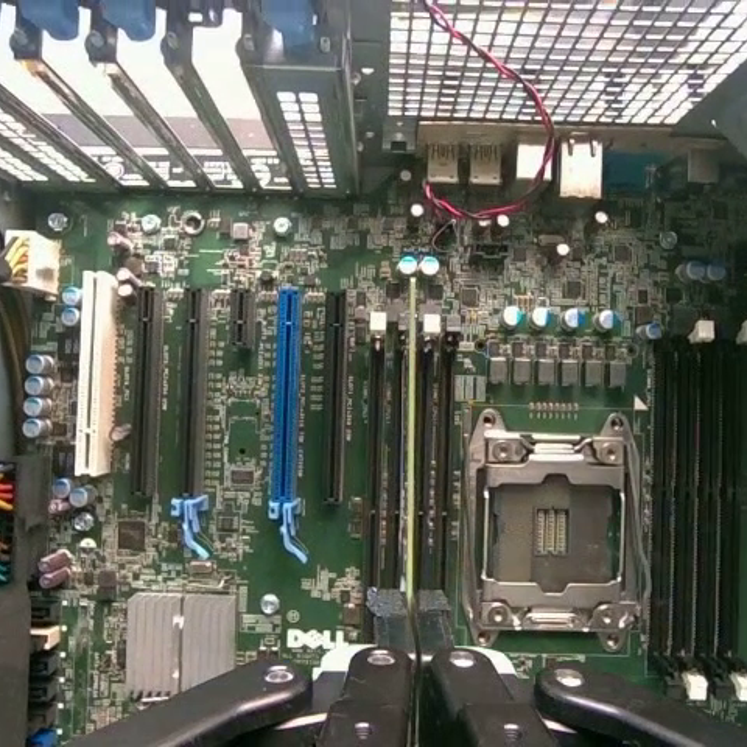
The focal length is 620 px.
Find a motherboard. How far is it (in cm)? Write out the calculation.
Pixel: (308, 405)
Opposite edges: (52, 460), (720, 445)
Apparent size = sqrt((720 - 52)**2 + (460 - 445)**2) = 668 px
Actual size ~ 29.0 cm
Depth = focal length * actual size / apparent size = 620 * 29.0 / 668 = 26.9 cm
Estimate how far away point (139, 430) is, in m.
0.259
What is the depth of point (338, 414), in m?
0.264
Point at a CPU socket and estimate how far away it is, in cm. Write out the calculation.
Pixel: (551, 509)
Opposite edges: (548, 630), (555, 434)
Apparent size = sqrt((555 - 548)**2 + (630 - 434)**2) = 196 px
Actual size ~ 8.4 cm
Depth = focal length * actual size / apparent size = 620 * 8.4 / 196 = 26.6 cm
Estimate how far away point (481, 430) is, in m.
0.267
